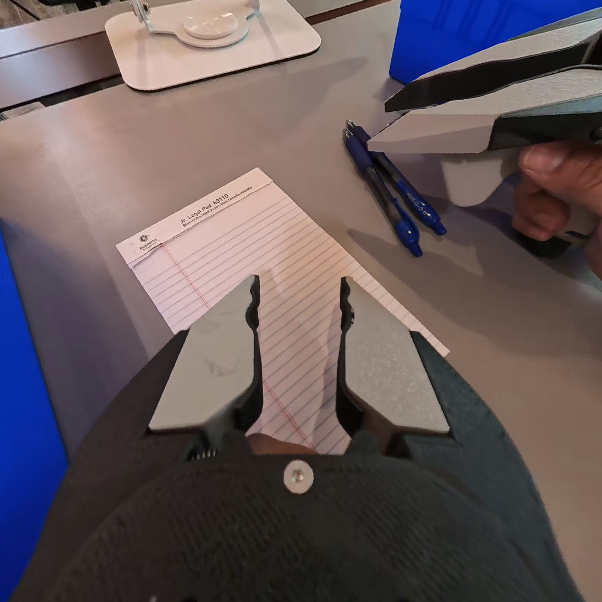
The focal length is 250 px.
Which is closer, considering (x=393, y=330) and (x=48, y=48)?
(x=393, y=330)

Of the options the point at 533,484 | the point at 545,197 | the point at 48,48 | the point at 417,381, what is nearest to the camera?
the point at 533,484

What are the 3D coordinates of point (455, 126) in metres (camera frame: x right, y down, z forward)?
(0.075, -0.085, 0.123)

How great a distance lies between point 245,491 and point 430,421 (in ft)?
0.152

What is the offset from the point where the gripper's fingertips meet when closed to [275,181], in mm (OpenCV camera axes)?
(-22, -88, 64)

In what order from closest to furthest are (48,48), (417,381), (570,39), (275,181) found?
(417,381), (570,39), (275,181), (48,48)

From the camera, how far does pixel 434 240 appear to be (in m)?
0.195

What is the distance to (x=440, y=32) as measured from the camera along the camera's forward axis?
22.0 centimetres

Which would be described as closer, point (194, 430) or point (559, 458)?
point (194, 430)

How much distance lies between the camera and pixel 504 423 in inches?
5.76

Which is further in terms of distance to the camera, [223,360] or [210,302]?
[210,302]

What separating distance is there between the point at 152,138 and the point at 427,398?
11.67 inches

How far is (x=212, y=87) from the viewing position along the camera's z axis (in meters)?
0.265

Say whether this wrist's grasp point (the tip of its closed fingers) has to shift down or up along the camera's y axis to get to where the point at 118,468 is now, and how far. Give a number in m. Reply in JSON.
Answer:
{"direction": "down", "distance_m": 0.051}

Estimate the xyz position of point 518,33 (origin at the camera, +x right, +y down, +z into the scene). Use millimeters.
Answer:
(161, -199, 188)

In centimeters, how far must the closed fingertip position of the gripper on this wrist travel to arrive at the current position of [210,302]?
6.6

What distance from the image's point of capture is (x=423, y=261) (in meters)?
0.188

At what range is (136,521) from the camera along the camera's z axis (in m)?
0.044

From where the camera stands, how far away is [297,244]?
0.628ft

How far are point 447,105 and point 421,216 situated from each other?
0.078m

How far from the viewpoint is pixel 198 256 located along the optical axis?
0.611 ft

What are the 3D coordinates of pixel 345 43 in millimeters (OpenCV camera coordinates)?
(53, -309, 303)

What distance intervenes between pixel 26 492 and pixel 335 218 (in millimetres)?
227

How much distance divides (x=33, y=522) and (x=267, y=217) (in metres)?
0.203

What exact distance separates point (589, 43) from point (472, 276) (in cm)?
12.1

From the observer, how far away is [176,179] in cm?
21.5

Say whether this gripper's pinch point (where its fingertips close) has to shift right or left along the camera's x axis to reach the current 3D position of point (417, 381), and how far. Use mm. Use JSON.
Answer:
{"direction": "right", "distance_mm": 34}
